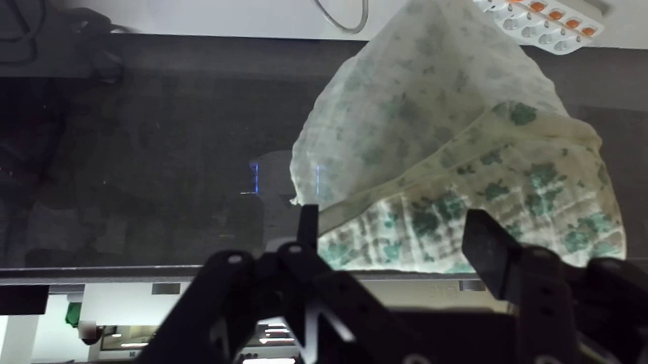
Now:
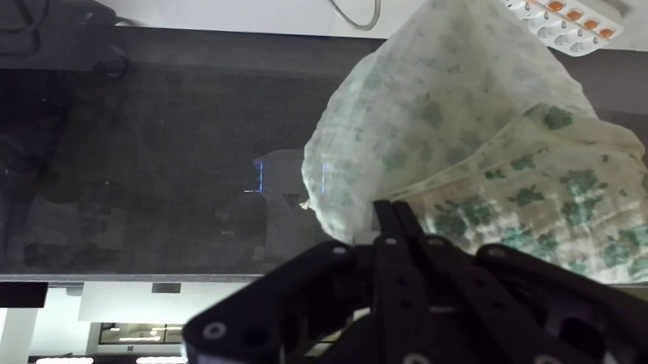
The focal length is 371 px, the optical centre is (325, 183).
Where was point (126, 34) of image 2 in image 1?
[121, 41]
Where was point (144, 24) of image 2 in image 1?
[138, 30]
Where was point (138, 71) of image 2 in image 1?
[134, 77]
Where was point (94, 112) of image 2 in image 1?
[91, 119]
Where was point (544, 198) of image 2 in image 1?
[510, 192]
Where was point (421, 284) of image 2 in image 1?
on the gripper
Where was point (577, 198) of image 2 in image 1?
[539, 190]
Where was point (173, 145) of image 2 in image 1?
[169, 149]
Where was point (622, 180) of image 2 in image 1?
[580, 172]
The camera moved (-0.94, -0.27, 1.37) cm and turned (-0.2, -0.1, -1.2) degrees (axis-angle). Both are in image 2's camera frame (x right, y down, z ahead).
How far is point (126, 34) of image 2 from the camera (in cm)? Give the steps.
In image 1: (121, 41)
Lens distortion: small
Without the rotation = (121, 41) rotated by (0.2, 0.1, 1.2) degrees = (125, 35)
Disparity in x = 125 - 126 = -1 px, too small to triangulate
Depth by eye ≈ 61.2 cm
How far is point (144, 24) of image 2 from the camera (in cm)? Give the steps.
In image 1: (138, 30)
Lens distortion: small
Without the rotation = (138, 30) rotated by (0.2, 0.1, 1.2) degrees = (142, 25)
Disparity in x = 142 - 144 = -2 px, too small to triangulate
Depth by eye ≈ 60.9 cm
